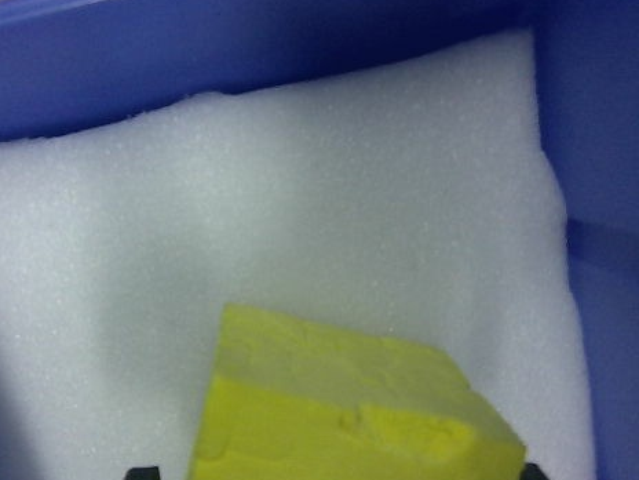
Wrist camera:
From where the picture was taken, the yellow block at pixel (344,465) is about 11.8 centimeters away.
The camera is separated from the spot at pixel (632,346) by 15.7 centimeters.
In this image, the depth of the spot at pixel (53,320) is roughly 17.0 centimeters.
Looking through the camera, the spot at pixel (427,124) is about 17.1 centimeters away.
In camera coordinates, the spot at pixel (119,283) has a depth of 17.0 centimeters.
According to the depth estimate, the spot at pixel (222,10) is 13.9 centimeters from the camera.
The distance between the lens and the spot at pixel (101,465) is 17.6 centimeters.
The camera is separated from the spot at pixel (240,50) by 15.4 centimeters.
